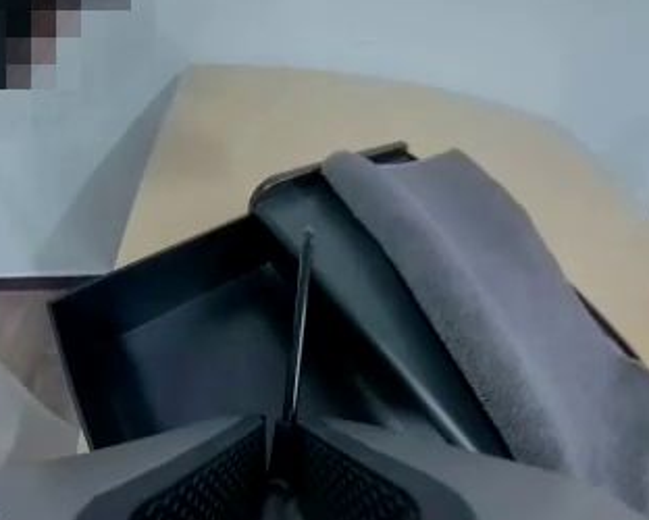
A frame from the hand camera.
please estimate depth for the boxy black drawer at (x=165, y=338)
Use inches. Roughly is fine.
7
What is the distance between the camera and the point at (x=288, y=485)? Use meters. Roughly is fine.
0.09
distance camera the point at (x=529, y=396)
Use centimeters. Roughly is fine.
12
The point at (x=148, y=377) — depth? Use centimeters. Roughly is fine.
16
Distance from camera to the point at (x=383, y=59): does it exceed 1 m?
no
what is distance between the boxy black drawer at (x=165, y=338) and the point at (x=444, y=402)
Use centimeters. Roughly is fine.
16
